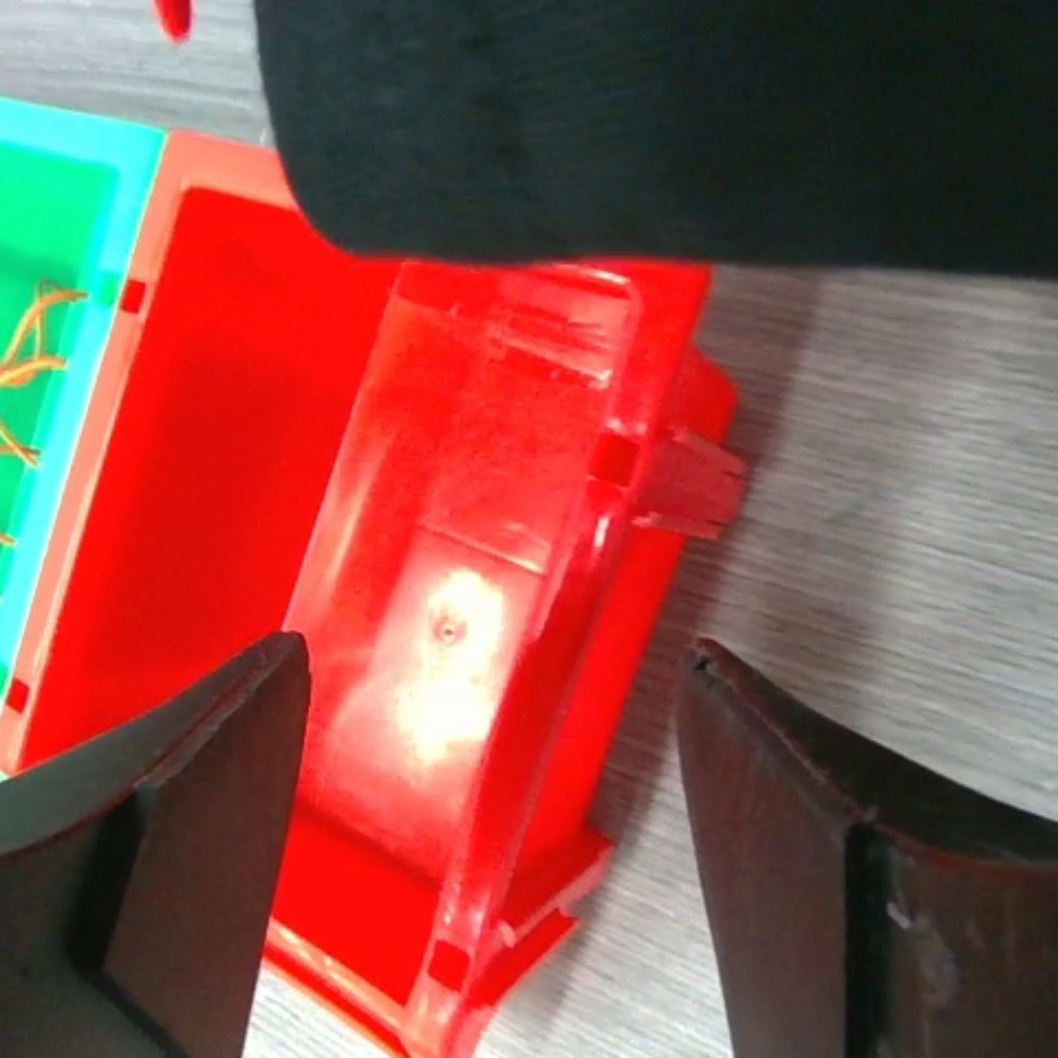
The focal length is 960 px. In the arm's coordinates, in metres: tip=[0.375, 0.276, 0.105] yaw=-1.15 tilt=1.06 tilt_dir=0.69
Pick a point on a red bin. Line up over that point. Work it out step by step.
Red bin: pixel (221, 441)
Spot straight below the gripper: (510, 656)
Offset right in the image ≈ -0.087 m
Offset up in the image ≈ 0.051 m
Image right, in the arm's axes = (cos(yaw), sin(yaw)) = (cos(-1.15), sin(-1.15)) = (0.408, -0.913)
Image up, in the arm's axes = (-sin(yaw), cos(yaw)) = (0.913, 0.408)
Move = offset right × image right + offset up × image up = -0.087 × (0.408, -0.913) + 0.051 × (0.913, 0.408) = (0.011, 0.100) m
New position = tip + move = (0.375, 0.276) + (0.011, 0.100) = (0.386, 0.376) m
Length of the move = √(0.011² + 0.100²) = 0.101 m
Lined up already (within 0.02 m)? 0.101 ≥ 0.02, so no
